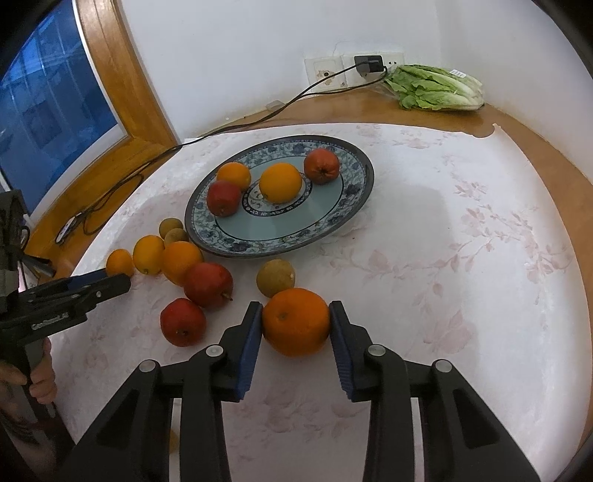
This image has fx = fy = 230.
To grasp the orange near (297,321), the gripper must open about 3.3cm.
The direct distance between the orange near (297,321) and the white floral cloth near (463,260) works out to 11.9cm.
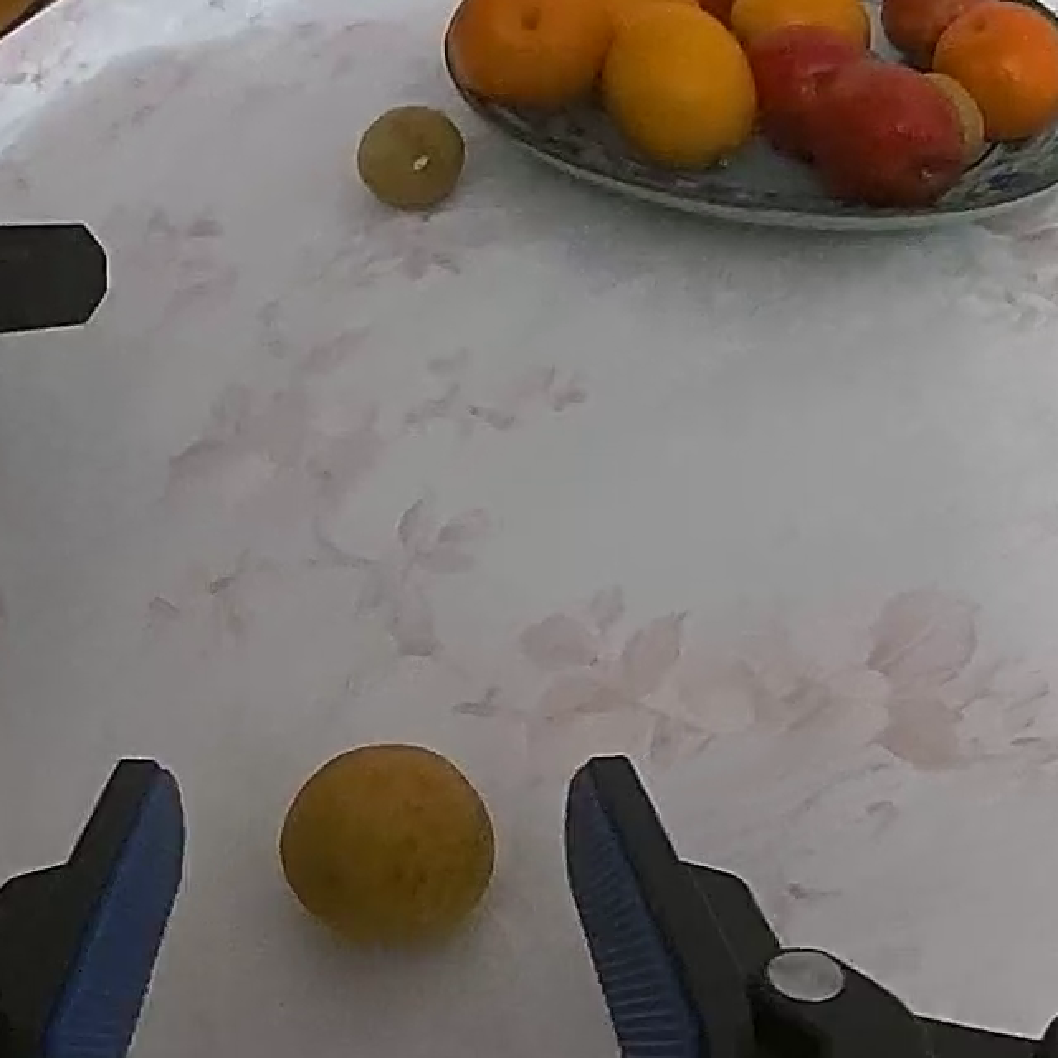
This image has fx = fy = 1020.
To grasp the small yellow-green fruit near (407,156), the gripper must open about 2.4cm.
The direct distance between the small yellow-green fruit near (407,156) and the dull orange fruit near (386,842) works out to 15.8cm.
